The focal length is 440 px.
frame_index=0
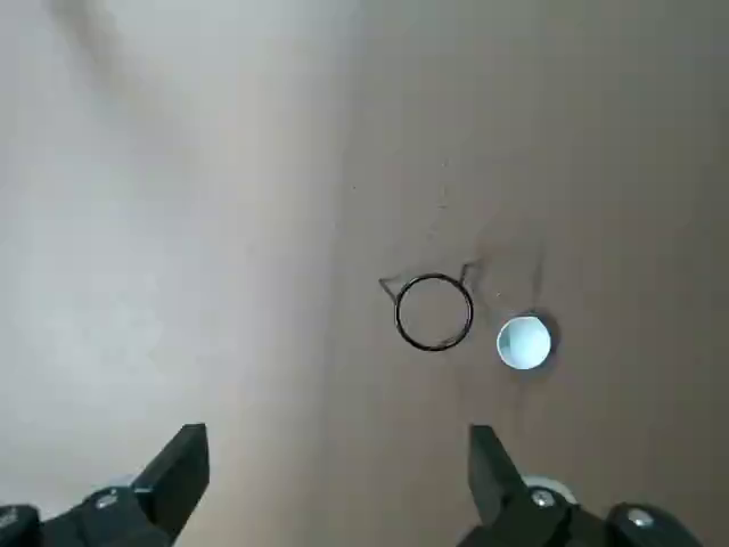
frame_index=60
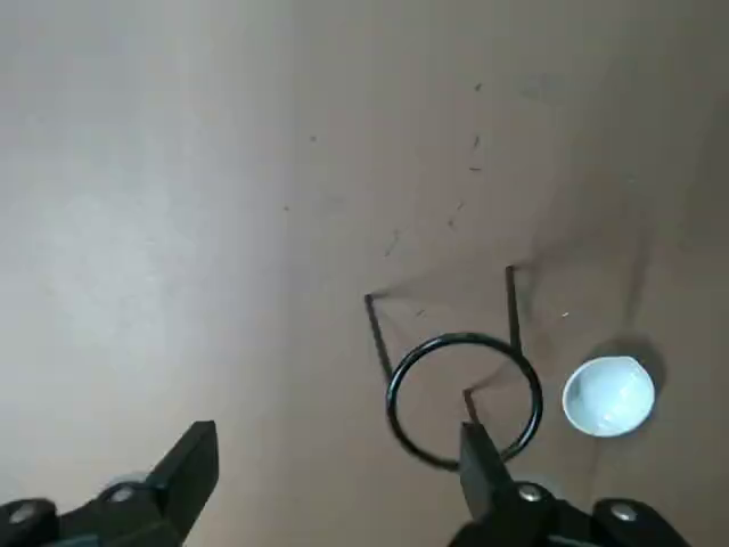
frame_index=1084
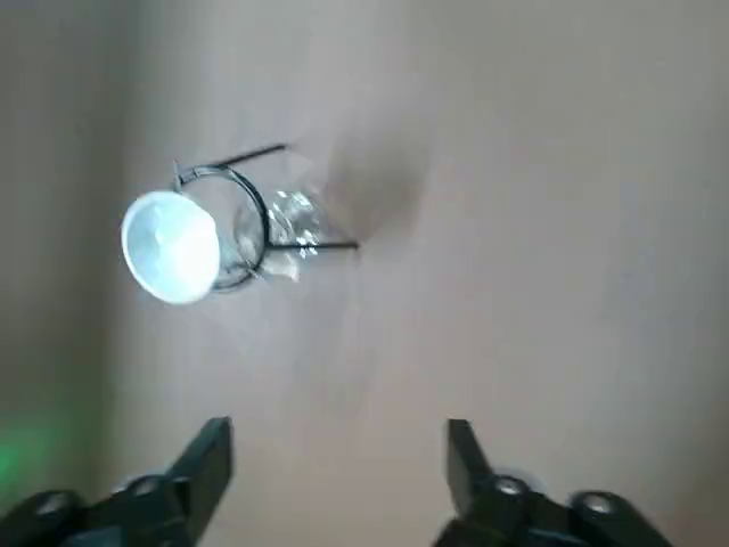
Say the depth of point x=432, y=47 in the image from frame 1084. Around 0.350 m.
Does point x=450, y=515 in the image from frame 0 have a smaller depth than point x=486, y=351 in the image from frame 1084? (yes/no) No.
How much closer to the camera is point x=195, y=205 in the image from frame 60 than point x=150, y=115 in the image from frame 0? 0.251 m.
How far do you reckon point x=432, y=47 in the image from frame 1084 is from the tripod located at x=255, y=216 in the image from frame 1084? Around 0.214 m.
